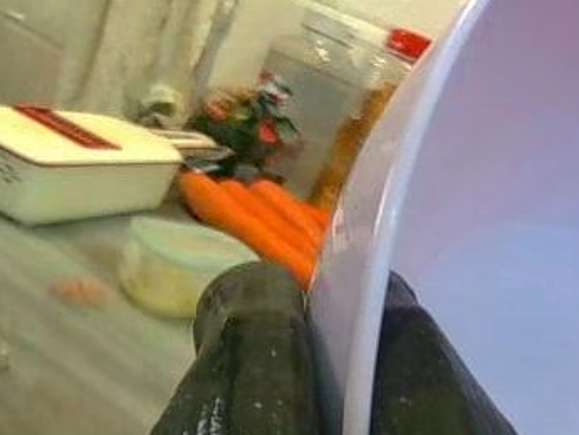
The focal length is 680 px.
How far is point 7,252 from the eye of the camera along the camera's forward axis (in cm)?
41.8

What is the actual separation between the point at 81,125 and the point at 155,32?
0.493 m

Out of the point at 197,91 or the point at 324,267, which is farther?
the point at 197,91

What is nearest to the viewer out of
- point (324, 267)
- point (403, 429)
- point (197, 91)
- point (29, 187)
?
point (403, 429)

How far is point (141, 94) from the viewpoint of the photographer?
1.022 meters

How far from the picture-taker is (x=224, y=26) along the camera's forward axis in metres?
0.994

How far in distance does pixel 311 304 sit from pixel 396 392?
0.021 metres

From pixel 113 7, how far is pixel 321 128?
17.21 inches

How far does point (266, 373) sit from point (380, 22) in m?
0.857

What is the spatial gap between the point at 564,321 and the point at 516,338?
0.041 feet

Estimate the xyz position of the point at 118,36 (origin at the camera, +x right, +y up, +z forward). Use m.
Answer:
(-0.257, 0.268, 1.028)

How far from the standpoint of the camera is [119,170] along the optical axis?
1.725 feet

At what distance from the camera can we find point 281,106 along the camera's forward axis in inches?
30.53

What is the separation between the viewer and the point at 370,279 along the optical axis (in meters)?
0.065

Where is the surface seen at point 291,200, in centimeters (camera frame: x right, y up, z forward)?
(0.0, 1.7, 71.3)

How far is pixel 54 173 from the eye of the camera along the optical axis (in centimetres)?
45.8

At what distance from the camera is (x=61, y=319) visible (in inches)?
14.38

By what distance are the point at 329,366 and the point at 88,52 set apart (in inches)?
42.41

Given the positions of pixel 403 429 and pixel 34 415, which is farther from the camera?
pixel 34 415

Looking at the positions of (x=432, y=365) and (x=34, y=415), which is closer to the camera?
(x=432, y=365)

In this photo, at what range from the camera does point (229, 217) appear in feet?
2.022

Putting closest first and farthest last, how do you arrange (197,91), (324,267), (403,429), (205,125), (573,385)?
(403,429) < (324,267) < (573,385) < (205,125) < (197,91)

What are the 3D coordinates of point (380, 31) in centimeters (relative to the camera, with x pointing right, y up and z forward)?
(10.9, 22.7, 86.9)
